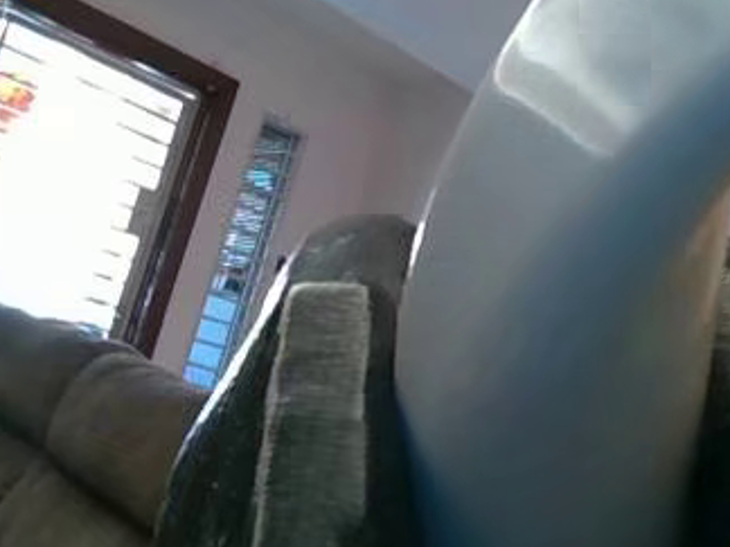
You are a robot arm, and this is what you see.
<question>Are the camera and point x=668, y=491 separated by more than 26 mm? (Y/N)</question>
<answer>Y</answer>
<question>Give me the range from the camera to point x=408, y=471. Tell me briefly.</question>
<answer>The z-distance from the camera to point x=408, y=471 is 59 mm.</answer>
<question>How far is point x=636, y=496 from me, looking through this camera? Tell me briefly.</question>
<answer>Point x=636, y=496 lies at roughly 62 mm from the camera.</answer>
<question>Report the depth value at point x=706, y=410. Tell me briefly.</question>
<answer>Measured from the camera, point x=706, y=410 is 61 mm away.</answer>
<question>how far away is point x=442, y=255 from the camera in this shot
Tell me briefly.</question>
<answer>Point x=442, y=255 appears at a camera distance of 60 mm.</answer>
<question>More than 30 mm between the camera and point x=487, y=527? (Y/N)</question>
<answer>Y</answer>
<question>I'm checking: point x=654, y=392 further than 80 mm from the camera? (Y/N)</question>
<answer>N</answer>
